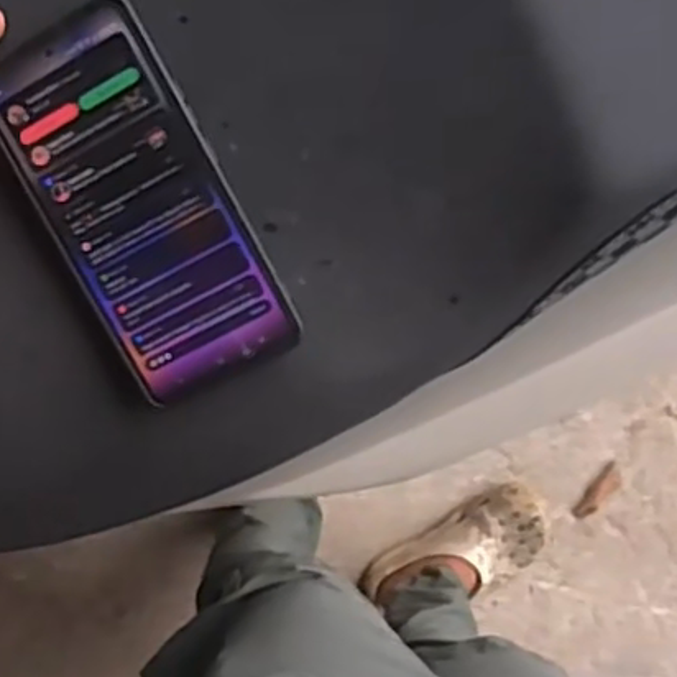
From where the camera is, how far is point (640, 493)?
1.294 m

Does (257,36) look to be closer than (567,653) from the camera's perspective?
Yes

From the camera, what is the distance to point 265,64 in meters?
0.378

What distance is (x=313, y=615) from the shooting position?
590mm

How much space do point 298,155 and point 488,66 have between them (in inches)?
3.16

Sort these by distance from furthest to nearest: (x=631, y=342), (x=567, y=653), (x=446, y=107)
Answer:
(x=567, y=653) → (x=631, y=342) → (x=446, y=107)

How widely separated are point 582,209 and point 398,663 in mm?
312

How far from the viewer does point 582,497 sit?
4.191 ft

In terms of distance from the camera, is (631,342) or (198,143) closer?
(198,143)

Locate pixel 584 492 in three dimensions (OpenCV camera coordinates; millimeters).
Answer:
(310, 198, 1277)

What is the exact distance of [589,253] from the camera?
0.389 m

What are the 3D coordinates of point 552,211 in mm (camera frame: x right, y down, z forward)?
(81, -49, 378)

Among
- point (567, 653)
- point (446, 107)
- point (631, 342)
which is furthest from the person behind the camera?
point (567, 653)

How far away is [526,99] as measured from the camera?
0.365 meters

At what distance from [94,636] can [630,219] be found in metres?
1.021

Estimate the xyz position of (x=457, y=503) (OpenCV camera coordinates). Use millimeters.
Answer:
(148, 212, 1247)

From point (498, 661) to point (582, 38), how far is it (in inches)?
21.58

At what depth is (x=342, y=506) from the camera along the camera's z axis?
4.099 ft

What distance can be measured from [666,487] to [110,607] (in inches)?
29.06

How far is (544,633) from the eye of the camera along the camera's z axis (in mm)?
1283

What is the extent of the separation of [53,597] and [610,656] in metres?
0.735

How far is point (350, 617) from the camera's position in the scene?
604mm
